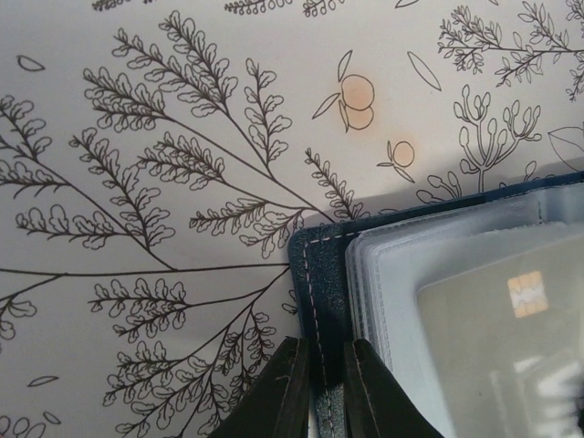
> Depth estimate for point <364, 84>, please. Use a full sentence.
The photo places point <364, 84> at a depth of 9.8cm.
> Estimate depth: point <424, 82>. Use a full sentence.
The z-distance from the camera to point <424, 82> is 10.4cm.
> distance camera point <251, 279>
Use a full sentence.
The estimated depth of point <251, 279> from the camera is 9.3cm.
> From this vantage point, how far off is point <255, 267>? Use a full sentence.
Along the camera's viewing axis, point <255, 267> is 9.3cm out.
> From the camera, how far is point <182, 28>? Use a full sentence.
The scene depth at point <182, 28> is 8.4cm.
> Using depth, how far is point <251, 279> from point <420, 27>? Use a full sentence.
The actual distance between point <251, 279> and point <420, 27> is close to 7.9cm.
